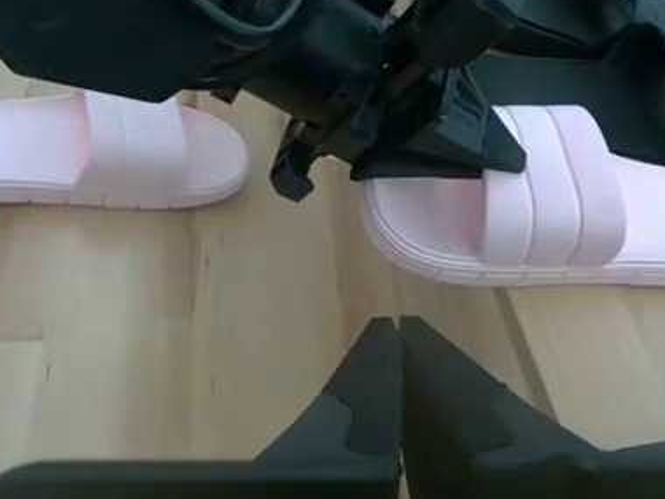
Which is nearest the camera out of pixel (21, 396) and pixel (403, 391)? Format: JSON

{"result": "pixel (403, 391)"}

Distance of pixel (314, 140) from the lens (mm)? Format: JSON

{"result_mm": 266}

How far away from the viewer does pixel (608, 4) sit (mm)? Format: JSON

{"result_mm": 431}

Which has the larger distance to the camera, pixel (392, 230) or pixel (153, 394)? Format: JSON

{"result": "pixel (153, 394)"}

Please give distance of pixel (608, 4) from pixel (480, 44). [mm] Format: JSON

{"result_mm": 323}

